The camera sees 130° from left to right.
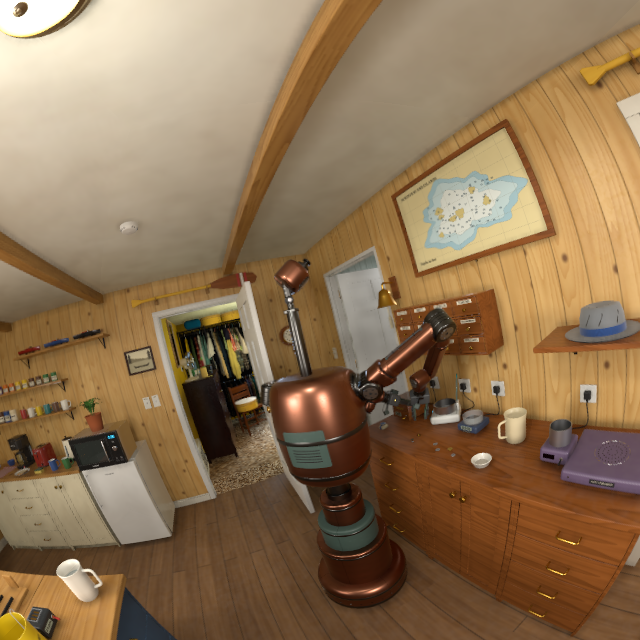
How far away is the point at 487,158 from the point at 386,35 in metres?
0.77

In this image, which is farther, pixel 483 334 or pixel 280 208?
pixel 280 208

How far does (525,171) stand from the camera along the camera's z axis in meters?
0.86

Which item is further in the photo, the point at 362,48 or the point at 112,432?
the point at 112,432

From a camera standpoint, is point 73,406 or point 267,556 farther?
point 73,406

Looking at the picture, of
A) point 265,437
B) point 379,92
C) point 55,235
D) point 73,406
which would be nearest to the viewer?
point 379,92

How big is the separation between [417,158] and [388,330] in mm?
1930

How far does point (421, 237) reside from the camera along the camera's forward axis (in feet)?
5.06

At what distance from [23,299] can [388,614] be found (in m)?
3.39

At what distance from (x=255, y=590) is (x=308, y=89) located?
2517 millimetres

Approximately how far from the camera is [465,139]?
3.511ft

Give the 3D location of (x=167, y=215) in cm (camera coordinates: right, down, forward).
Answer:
(-84.9, -58.2, 133.3)

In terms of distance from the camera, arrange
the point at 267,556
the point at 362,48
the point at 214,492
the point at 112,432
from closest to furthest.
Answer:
the point at 362,48 → the point at 267,556 → the point at 112,432 → the point at 214,492

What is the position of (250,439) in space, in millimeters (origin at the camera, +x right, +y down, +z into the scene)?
(-1104, 1898, 4101)

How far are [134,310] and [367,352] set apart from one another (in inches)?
95.40

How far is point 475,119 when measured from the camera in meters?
0.97

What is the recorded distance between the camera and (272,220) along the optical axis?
190.4 cm

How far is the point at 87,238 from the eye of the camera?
1.17 meters

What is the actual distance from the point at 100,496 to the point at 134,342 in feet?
4.96

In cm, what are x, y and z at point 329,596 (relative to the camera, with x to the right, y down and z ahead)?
(5.4, 156.1, 103.9)

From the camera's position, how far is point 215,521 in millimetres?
2022

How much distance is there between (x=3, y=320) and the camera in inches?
60.68

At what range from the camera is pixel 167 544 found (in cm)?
164.6
